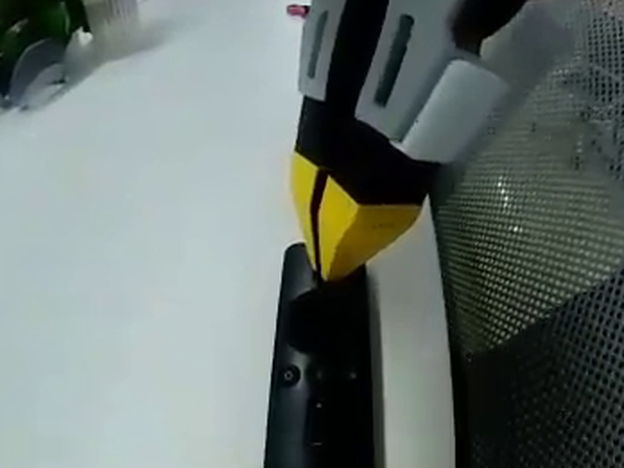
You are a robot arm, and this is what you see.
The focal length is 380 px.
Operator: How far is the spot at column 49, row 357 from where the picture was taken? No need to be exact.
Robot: 6 in
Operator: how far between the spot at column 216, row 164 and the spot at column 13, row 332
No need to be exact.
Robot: 7 in
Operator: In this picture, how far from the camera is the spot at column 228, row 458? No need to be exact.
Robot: 5 in
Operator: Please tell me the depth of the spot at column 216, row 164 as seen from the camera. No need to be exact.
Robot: 10 in
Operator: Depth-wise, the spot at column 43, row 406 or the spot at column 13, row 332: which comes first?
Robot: the spot at column 43, row 406
